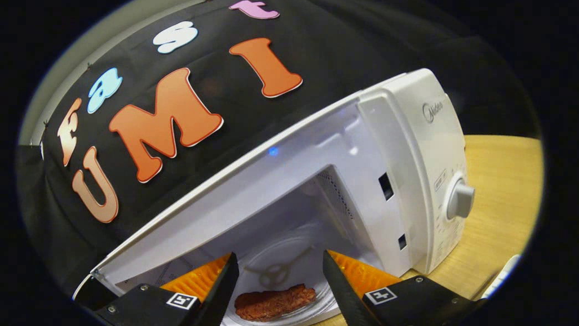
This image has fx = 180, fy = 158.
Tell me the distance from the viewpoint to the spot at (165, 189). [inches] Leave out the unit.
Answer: 18.4
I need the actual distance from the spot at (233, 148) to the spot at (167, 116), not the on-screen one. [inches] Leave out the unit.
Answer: 10.2
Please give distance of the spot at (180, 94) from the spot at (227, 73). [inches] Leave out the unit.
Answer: 6.9
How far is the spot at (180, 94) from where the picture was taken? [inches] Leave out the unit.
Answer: 18.2
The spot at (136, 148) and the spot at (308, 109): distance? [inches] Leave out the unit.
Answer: 23.9
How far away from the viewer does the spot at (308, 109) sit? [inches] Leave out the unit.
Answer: 23.0
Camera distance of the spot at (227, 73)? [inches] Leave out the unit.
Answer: 19.9
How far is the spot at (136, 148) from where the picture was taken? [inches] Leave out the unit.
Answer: 16.8
